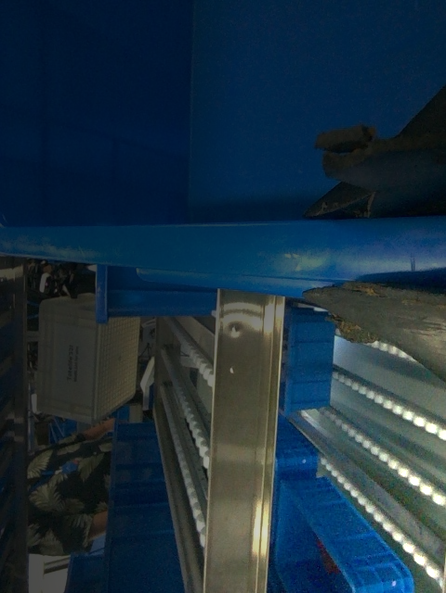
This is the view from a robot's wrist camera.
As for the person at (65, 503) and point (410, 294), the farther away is the person at (65, 503).
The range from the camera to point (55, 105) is 214mm.
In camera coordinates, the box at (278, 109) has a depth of 265mm.
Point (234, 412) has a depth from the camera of 535mm.
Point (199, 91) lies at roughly 299mm from the camera.
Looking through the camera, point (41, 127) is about 205mm away.
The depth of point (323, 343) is 1258mm.
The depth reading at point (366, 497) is 1076mm.
